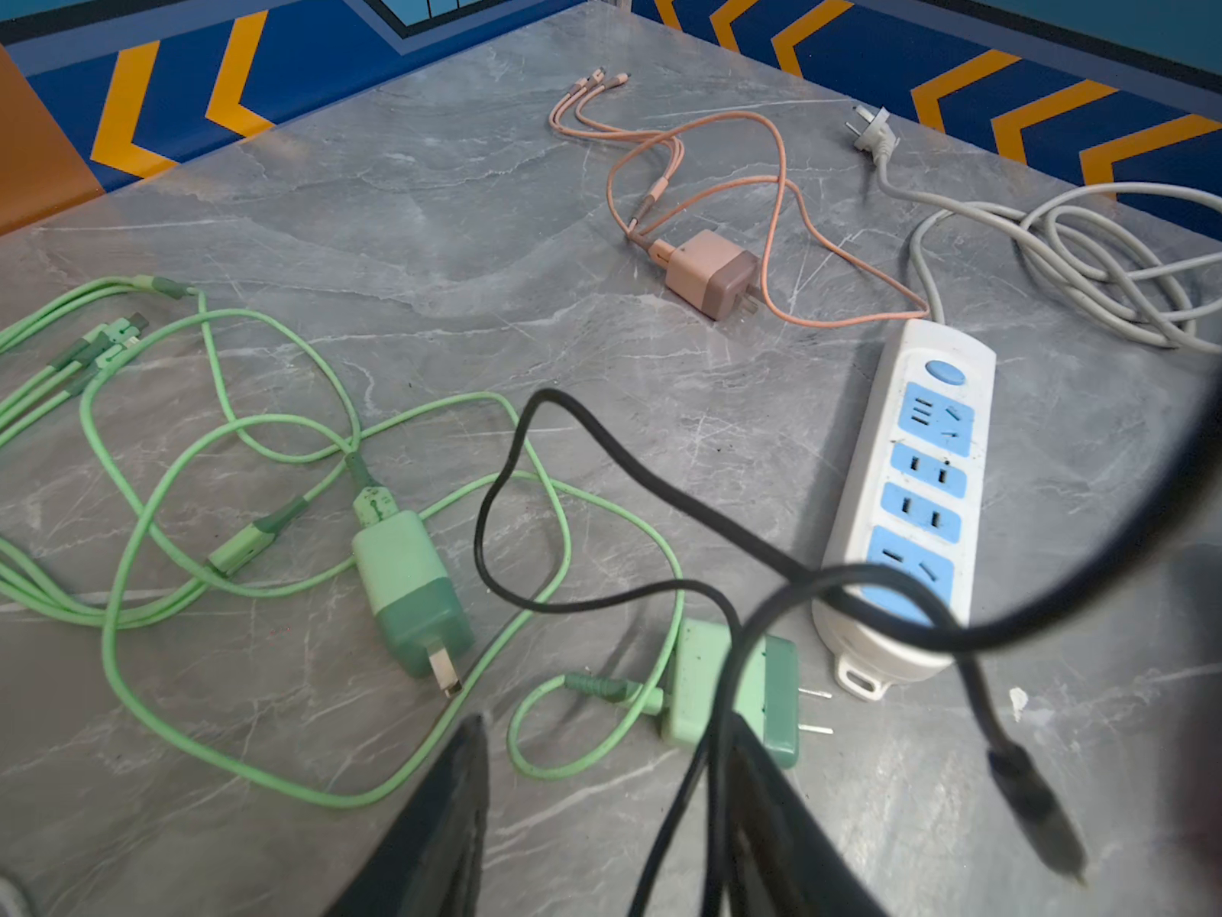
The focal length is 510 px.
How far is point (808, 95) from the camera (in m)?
0.515
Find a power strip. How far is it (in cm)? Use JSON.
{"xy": [913, 508], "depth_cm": 22.7}
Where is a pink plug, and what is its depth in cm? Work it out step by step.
Pixel: (705, 275)
Opposite edges: (678, 248), (743, 294)
Apparent size = sqrt((743 - 678)^2 + (294 - 248)^2) = 80 px
True size: about 4.8 cm
Distance = focal length * true size / apparent size = 510 * 4.8 / 80 = 30.6 cm
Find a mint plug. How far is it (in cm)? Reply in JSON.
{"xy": [694, 675], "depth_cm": 18.6}
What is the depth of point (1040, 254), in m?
0.340
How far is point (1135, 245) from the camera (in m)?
0.391
